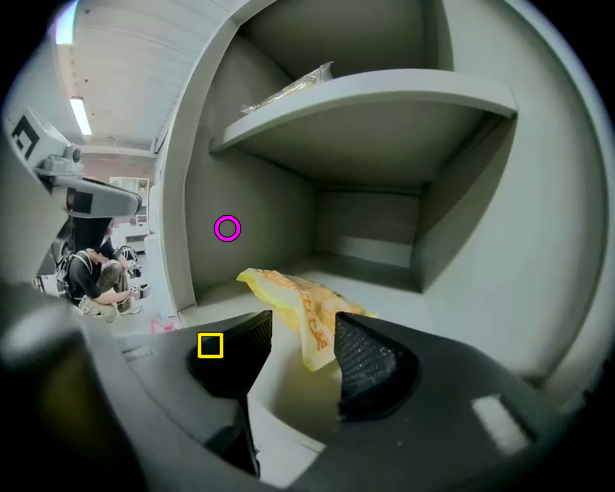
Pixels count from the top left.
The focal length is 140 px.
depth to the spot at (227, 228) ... 19.9 cm.
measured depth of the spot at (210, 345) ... 4.1 cm.
